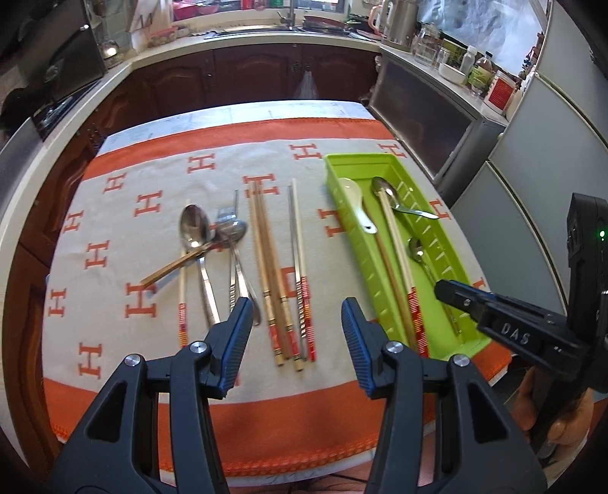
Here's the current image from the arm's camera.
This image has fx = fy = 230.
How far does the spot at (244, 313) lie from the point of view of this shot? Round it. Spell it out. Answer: eleven centimetres
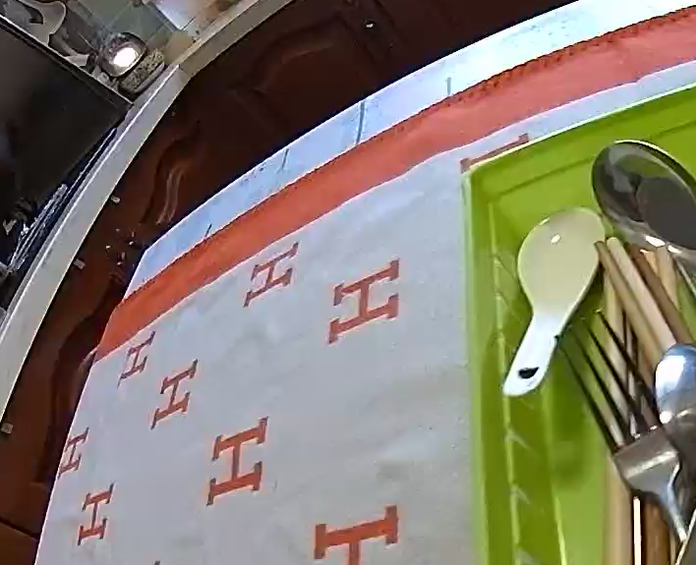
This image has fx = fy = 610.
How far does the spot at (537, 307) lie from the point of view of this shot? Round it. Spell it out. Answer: twenty-three centimetres
